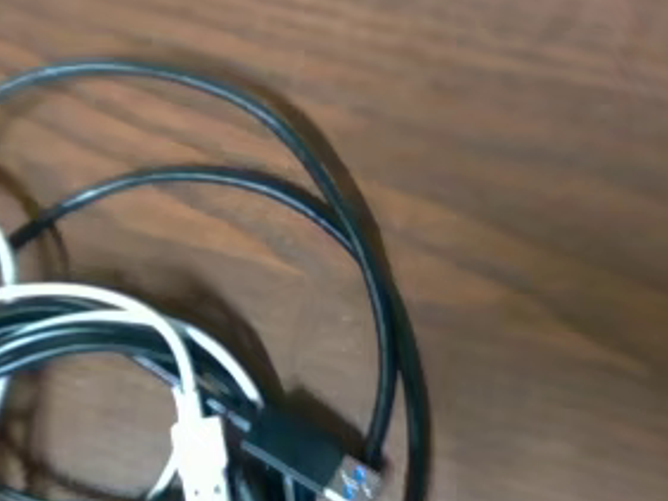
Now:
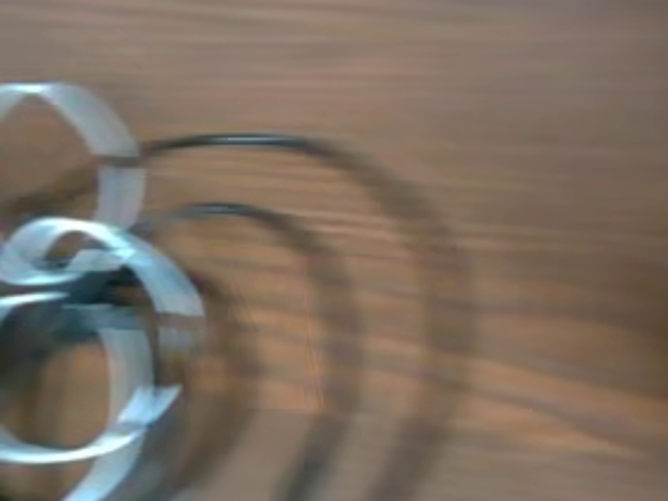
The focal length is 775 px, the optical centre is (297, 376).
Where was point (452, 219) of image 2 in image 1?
[460, 18]
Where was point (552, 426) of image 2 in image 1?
[540, 314]
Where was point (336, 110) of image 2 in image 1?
out of view
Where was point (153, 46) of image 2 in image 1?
out of view
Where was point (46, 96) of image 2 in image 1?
out of view
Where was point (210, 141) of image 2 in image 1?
out of view
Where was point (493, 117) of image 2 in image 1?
out of view
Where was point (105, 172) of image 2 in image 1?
out of view
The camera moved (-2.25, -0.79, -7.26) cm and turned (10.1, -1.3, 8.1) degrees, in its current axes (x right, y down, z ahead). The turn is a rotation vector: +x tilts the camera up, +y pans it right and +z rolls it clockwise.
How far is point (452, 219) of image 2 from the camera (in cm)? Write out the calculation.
Same point in image 1: (460, 18)
Lens distortion: small
Without the rotation = (460, 18) rotated by (-10.1, 1.3, -8.1) degrees = (428, 152)
Parallax in y = 152 - 219 = -67 px
Pixels from centre = 152 - 376 = -224 px
Depth = (focal length * move down - pixels from centre * move ahead) / parallax = (775 * (-0.79) - (-224) * (-7.26)) / (-67) = (-612.25 - 1626.24) / (-67) = -2238.49 / (-67) = 33.4 cm
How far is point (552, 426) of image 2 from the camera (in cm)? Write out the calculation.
Same point in image 1: (540, 314)
Lens distortion: small
Without the rotation = (540, 314) rotated by (-10.1, 1.3, -8.1) degrees = (557, 415)
Parallax in y = 415 - 426 = -11 px
Pixels from centre = 415 - 376 = 39 px
Depth = (focal length * move down - pixels from centre * move ahead) / parallax = (775 * (-0.79) - 39 * (-7.26)) / (-11) = (-612.25 - (-283.14)) / (-11) = -329.11 / (-11) = 29.9 cm
